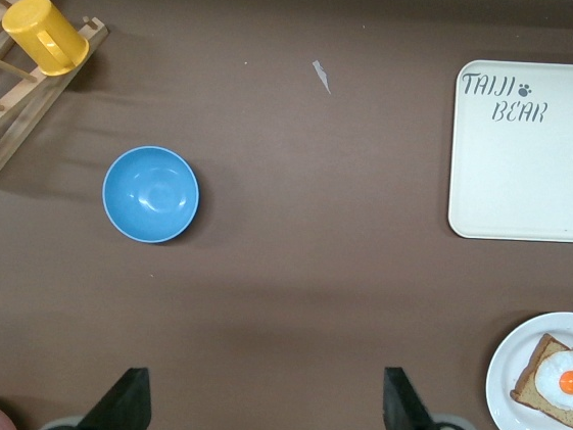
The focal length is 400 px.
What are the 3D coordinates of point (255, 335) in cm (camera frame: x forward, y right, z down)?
(60.7, -4.7, 18.6)

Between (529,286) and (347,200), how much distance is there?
31.2 cm

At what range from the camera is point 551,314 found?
1.877ft

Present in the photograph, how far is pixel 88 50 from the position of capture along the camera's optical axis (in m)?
0.544

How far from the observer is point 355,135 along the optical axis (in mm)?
598

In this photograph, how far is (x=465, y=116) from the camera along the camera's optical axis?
0.592m

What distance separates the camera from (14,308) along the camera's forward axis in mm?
614

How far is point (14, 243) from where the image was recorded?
2.005 feet

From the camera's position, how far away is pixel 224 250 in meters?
0.605

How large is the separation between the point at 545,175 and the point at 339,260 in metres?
0.340

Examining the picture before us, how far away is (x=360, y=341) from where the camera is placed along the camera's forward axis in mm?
604

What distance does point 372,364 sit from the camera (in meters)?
0.604

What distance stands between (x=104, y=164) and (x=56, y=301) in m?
0.226

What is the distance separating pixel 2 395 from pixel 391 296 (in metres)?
0.629

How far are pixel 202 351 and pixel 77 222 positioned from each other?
10.93 inches

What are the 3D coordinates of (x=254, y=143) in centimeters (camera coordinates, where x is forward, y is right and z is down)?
(60.1, -4.7, -10.7)

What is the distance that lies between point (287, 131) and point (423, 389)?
45.1cm

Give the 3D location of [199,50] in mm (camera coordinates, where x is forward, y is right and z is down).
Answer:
(599, -130, -246)
